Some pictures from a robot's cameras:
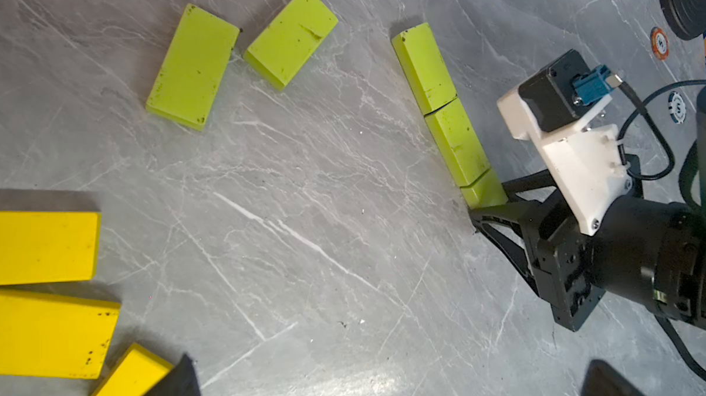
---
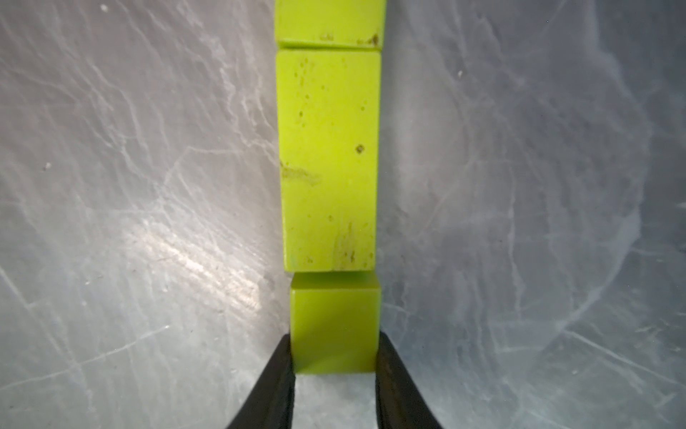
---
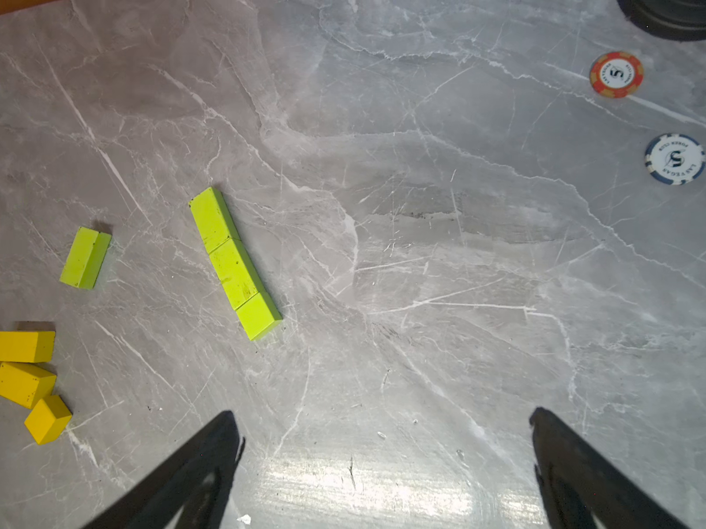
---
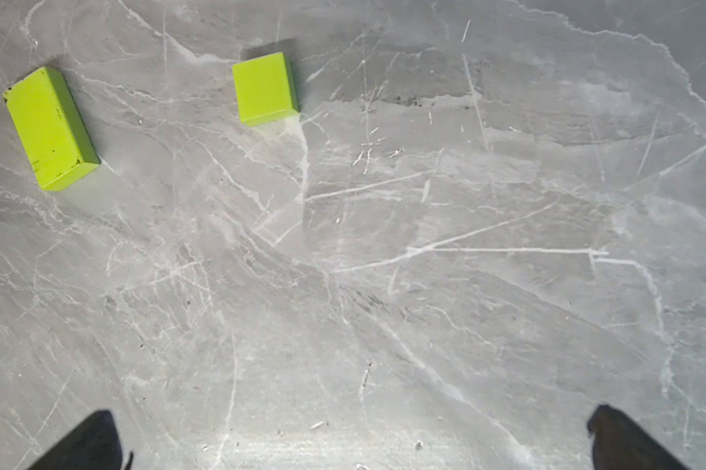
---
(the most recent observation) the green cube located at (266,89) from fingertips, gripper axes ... left 5.0 cm, up 0.9 cm, forward 18.3 cm
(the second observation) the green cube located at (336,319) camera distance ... 8.0 cm
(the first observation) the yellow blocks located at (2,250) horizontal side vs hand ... left
